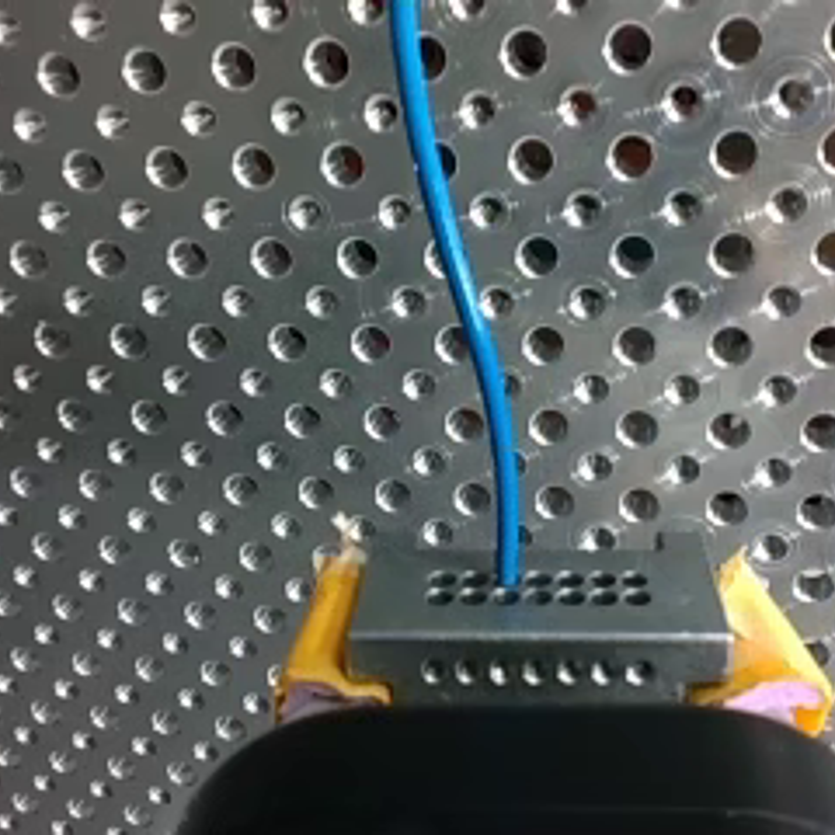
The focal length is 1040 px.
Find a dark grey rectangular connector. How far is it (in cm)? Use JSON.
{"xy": [607, 634], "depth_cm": 11.8}
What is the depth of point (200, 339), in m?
0.247
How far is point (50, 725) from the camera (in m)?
0.320
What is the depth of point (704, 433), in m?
0.232
